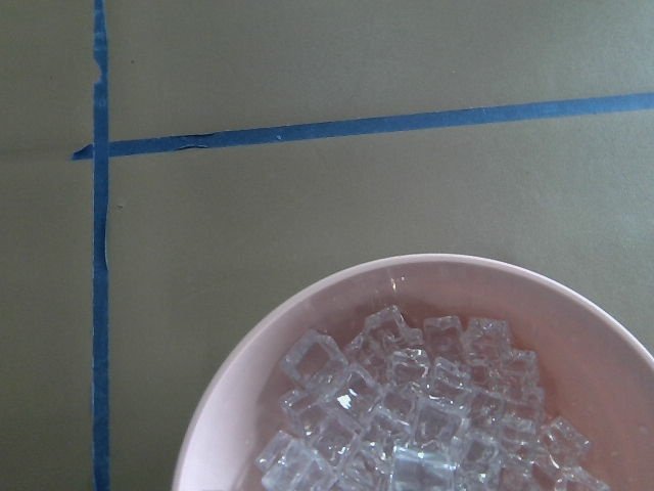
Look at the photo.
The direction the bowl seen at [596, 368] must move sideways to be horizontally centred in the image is left.
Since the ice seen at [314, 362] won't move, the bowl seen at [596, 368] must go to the left in the image to meet it.
